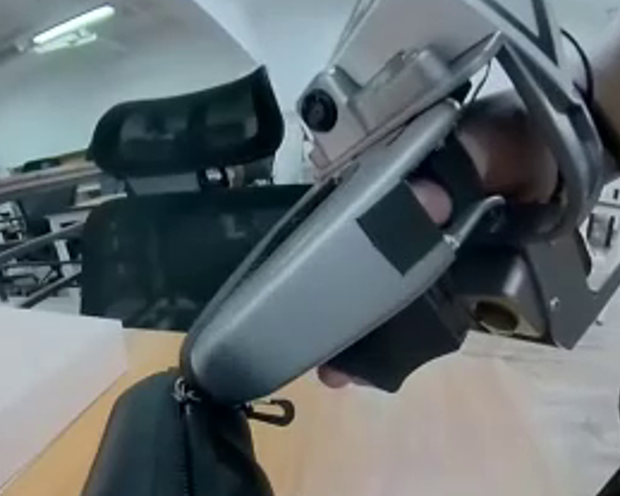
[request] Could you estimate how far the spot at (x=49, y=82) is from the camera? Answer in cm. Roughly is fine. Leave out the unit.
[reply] 400
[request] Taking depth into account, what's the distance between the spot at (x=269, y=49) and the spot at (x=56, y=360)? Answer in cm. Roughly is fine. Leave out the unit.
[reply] 495
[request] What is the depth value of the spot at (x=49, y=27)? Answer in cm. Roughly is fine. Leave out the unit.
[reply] 353
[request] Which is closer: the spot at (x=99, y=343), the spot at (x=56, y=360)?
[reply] spot at (x=56, y=360)
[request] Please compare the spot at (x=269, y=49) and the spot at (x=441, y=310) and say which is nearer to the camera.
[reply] spot at (x=441, y=310)
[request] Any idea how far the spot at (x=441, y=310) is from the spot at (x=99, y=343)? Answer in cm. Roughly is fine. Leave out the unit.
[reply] 27
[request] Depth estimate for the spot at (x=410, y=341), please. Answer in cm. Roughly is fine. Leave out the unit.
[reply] 16
